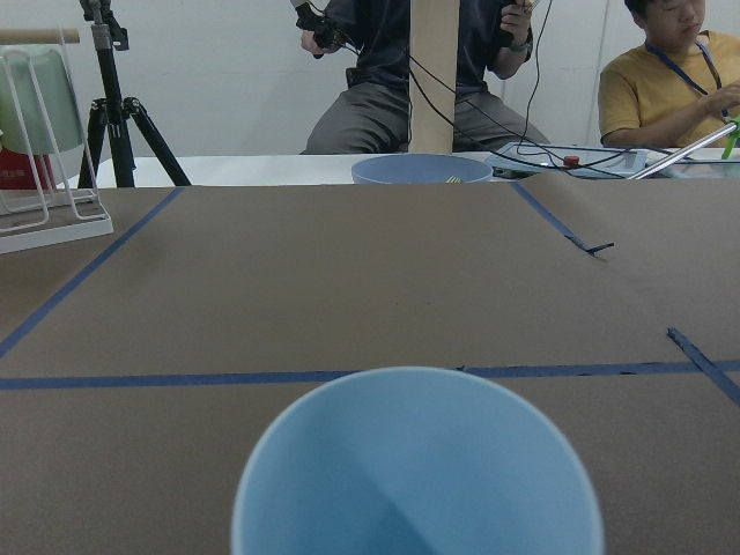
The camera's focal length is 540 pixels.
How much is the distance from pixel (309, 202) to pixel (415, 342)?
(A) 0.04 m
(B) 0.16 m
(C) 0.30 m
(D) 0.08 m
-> C
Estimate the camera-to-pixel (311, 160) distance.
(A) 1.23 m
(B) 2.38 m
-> A
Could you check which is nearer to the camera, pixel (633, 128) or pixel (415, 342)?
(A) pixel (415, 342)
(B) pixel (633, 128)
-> A
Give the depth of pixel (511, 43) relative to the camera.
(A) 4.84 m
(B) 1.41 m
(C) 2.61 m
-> B
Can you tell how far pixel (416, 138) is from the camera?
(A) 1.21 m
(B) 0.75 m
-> A
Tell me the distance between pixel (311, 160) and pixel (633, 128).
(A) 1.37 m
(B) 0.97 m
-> B
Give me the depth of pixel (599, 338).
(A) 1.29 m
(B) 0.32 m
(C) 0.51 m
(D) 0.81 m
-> B
